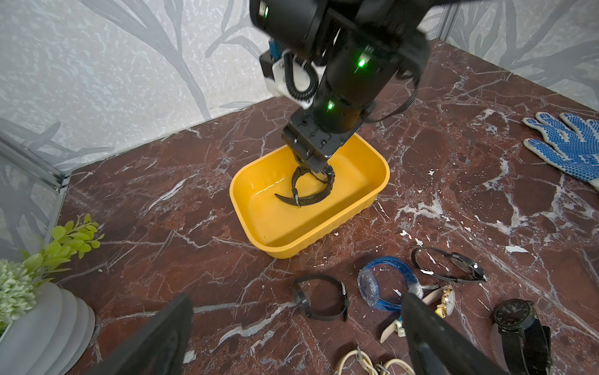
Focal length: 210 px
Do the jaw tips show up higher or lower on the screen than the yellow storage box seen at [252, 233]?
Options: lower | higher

lower

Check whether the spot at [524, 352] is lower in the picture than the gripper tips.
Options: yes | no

yes

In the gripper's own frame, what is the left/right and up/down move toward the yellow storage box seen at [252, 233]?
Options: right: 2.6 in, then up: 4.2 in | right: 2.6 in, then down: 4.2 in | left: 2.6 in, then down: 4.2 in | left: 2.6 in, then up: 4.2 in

left: 2.6 in, then down: 4.2 in

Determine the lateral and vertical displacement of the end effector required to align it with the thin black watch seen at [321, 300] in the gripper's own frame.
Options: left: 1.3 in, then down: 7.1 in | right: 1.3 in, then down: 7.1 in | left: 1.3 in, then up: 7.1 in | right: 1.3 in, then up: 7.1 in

right: 1.3 in, then down: 7.1 in

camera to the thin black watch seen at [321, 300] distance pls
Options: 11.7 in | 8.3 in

11.7 in

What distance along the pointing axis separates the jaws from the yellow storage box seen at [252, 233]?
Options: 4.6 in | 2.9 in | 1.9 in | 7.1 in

7.1 in

